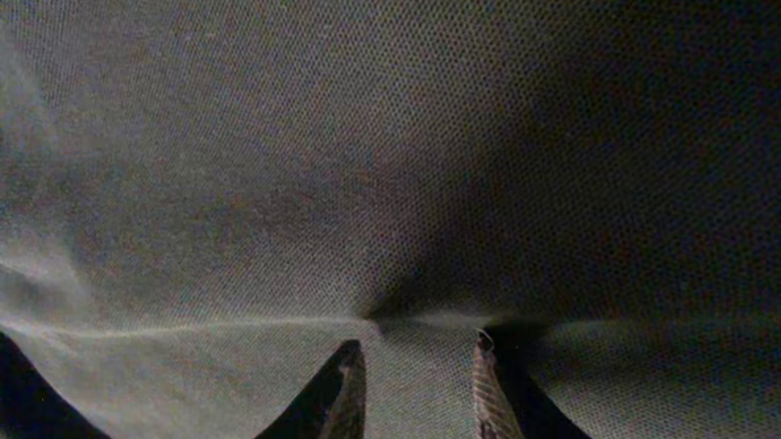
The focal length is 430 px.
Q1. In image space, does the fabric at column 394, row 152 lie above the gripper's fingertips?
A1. Yes.

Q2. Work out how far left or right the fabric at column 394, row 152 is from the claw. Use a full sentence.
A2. The side-to-side move that centers the gripper on the fabric at column 394, row 152 is 5 millimeters left.

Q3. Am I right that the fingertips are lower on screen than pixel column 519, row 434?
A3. No.

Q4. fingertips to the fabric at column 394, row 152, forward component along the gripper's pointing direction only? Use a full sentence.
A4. In the pointing direction, the distance still to close between the jaws and the fabric at column 394, row 152 is 12 millimeters.

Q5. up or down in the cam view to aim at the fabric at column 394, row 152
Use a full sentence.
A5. For pointing at the fabric at column 394, row 152, the required shift in the wrist image is up.

